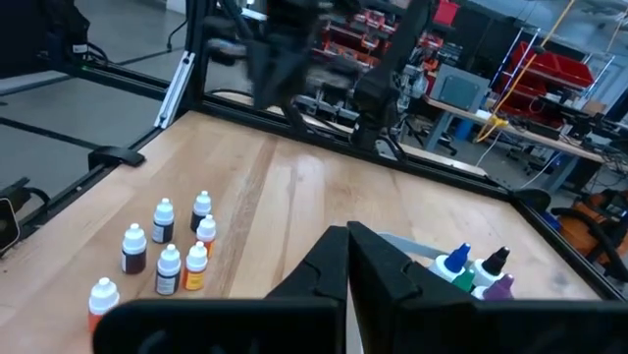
(1) Assess if the surface at (321, 189) is at a larger distance from the camera than the surface at (563, 101). Write 1 for yes and 0 for no.
Solution: 0
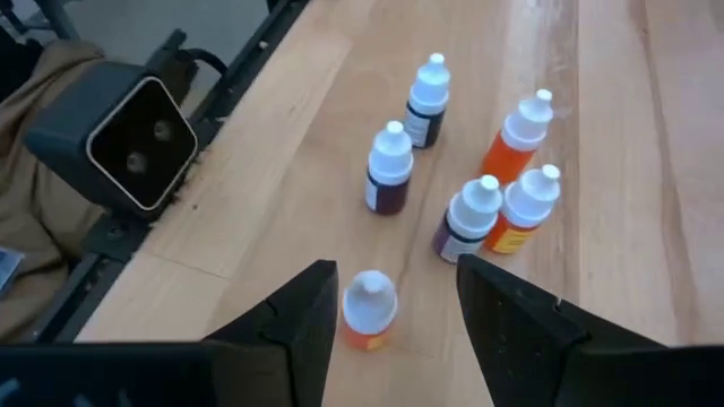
(2) Assess if the surface at (636, 111) is at a larger distance from the camera than the surface at (618, 236). Write 1 for yes and 0 for no.
Solution: 1
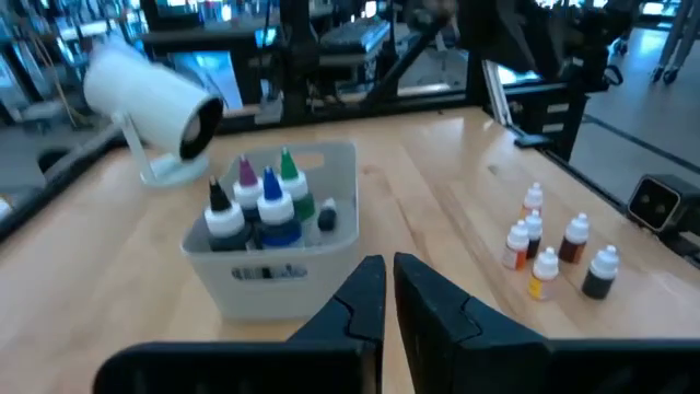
(3) Assess if the surface at (271, 263) is at a larger distance from the camera than the surface at (166, 288). Write 1 for yes and 0 for no.
Solution: 0
